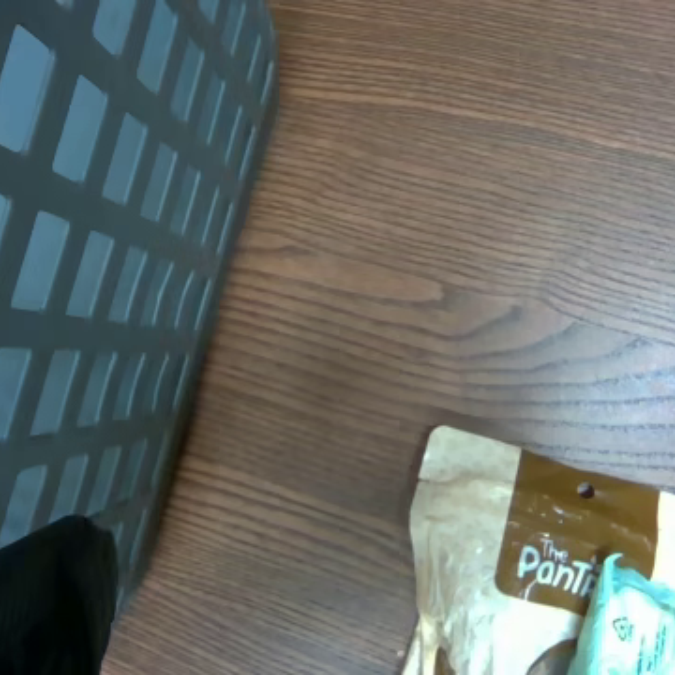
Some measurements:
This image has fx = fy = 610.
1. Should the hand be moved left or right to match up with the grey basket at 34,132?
left
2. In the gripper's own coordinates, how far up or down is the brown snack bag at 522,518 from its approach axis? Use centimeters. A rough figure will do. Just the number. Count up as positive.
-12
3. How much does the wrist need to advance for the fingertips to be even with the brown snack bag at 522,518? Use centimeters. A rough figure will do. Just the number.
14
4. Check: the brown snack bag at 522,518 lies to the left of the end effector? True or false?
false
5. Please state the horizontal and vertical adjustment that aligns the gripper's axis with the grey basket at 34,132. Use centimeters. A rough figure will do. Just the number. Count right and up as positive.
(-9, 5)
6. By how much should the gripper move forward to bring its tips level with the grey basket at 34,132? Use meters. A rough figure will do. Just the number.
0.08
